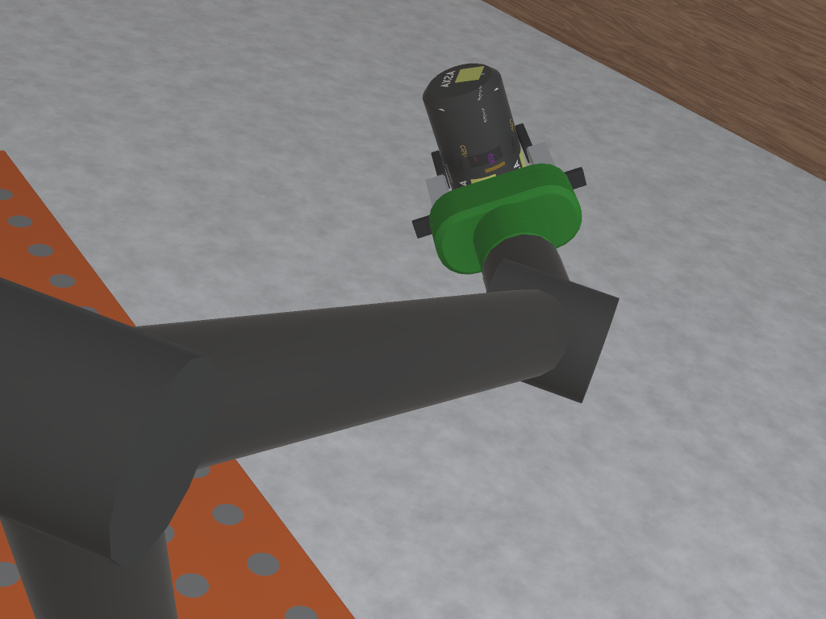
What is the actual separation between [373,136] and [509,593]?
1714 mm

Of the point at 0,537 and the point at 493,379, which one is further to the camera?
the point at 0,537

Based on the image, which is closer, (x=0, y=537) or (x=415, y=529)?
(x=0, y=537)

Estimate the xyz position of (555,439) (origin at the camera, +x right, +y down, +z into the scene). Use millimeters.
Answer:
(274, 250, 2415)

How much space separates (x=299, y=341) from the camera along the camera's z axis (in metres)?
0.481

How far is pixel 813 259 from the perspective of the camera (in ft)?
11.037

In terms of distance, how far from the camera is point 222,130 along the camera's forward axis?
128.82 inches

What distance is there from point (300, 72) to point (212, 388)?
3.409m

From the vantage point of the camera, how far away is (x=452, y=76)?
94.8cm

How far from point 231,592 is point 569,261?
226.9 cm

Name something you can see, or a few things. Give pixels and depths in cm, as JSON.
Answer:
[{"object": "jar", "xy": [473, 124], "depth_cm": 92.8}]

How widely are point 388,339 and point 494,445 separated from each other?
1.843 m

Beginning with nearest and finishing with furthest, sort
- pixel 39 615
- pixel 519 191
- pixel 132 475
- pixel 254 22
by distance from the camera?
pixel 132 475, pixel 39 615, pixel 519 191, pixel 254 22

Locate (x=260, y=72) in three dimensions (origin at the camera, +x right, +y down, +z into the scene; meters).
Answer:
(-0.445, -0.692, 3.659)

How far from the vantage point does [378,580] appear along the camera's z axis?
6.526 feet

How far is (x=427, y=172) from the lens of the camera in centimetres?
331.9

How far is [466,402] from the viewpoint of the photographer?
2.457 m

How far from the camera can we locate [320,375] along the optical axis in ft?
1.585
